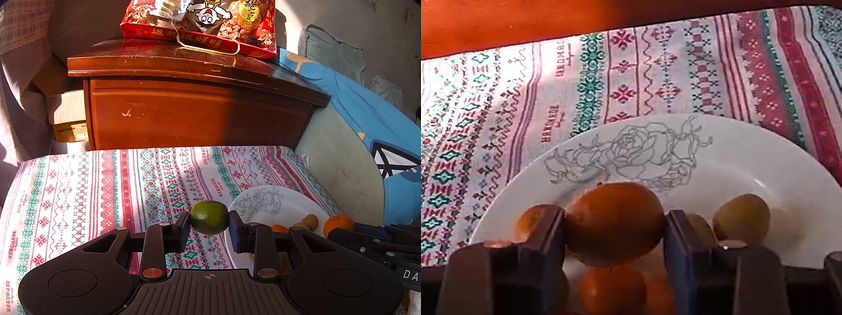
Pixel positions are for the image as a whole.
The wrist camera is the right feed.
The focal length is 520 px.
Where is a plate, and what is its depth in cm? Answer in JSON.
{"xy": [792, 183], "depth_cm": 26.7}
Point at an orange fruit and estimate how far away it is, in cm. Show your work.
Pixel: (615, 220)
Edge pixels: (611, 182), (619, 264)
Apparent size = √((619 − 611)² + (264 − 182)²) = 82 px
Real size ≈ 2.2 cm
Distance = focal length × real size ÷ apparent size = 520 × 2.2 ÷ 82 = 14.0 cm
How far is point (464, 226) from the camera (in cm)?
30.4
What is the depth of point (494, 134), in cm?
35.7
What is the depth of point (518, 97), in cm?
38.9
